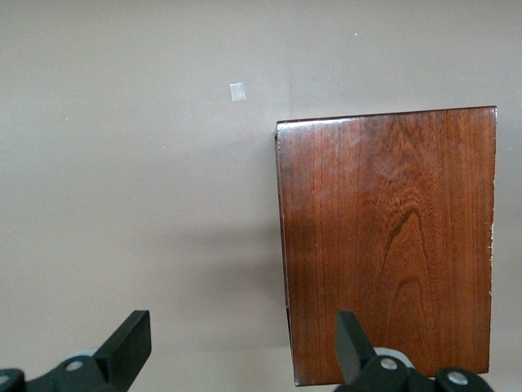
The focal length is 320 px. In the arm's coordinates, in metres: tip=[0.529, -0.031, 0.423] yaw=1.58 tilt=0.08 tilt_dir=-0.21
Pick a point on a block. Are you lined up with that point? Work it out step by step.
Block: pixel (387, 193)
Going straight down, the gripper lands at: (262, 194)
Error right in the picture ~ 0.153 m
Error up in the picture ~ 0.030 m
Picture right, in the arm's axes = (cos(yaw), sin(yaw)) = (cos(1.58), sin(1.58)) = (-0.009, 1.000)
Picture up, in the arm's axes = (-sin(yaw), cos(yaw)) = (-1.000, -0.009)
Move = error right * picture right + error up * picture up = 0.153 * (-0.009, 1.000) + 0.030 * (-1.000, -0.009) = (-0.031, 0.153) m
Target = tip + move = (0.529, -0.031) + (-0.031, 0.153) = (0.498, 0.122) m
Distance to move = sqrt((-0.031)**2 + 0.153**2) = 0.156 m
Lined up (within 0.02 m)? 0.156 >= 0.02, so no
